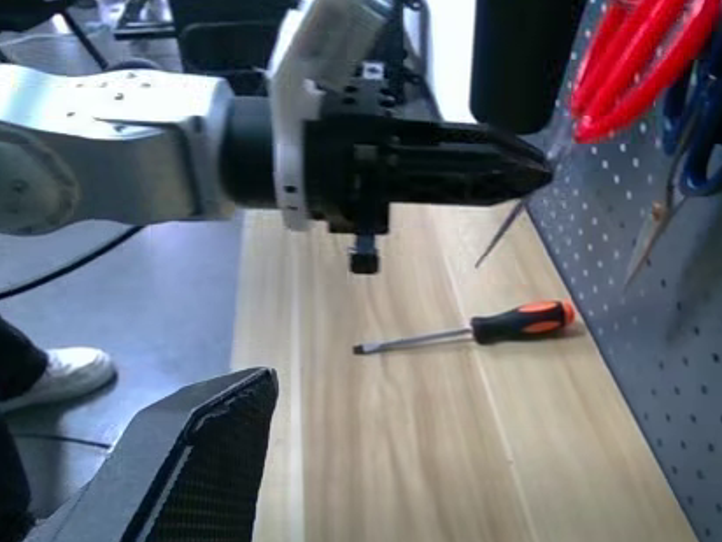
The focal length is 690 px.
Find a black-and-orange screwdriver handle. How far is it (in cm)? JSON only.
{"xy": [535, 321], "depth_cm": 54.8}
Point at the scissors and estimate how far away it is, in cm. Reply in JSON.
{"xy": [707, 116], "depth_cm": 30.3}
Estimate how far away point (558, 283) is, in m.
0.593
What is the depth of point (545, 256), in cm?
62.6
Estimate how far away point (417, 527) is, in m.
0.405
